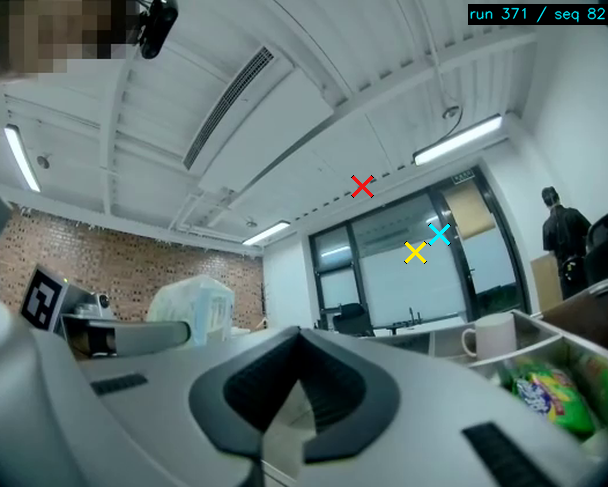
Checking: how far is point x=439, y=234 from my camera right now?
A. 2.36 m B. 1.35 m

A. 2.36 m

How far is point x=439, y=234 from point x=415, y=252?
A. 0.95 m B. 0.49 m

B. 0.49 m

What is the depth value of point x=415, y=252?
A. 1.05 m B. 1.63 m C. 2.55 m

C. 2.55 m

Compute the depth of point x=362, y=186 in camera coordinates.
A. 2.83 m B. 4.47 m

A. 2.83 m

